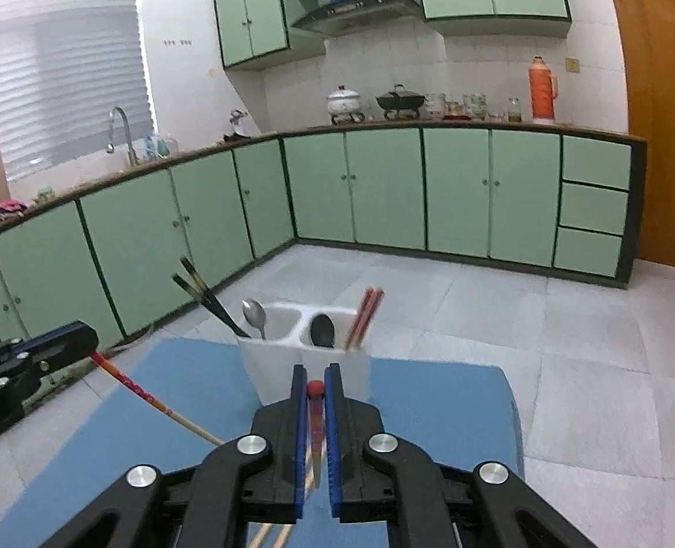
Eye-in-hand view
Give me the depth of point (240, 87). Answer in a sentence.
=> In this image, the depth of point (240, 87) is roughly 247 centimeters.
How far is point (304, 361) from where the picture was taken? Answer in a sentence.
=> The estimated depth of point (304, 361) from the camera is 37 centimeters.
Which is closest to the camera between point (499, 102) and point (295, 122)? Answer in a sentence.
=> When point (499, 102) and point (295, 122) are compared by distance to the camera, the closer is point (499, 102).
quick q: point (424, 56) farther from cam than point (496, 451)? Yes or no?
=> Yes
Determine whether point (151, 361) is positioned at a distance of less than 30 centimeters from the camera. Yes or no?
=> No
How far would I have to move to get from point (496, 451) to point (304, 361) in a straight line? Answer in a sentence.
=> As the crow flies, point (496, 451) to point (304, 361) is 24 centimeters.
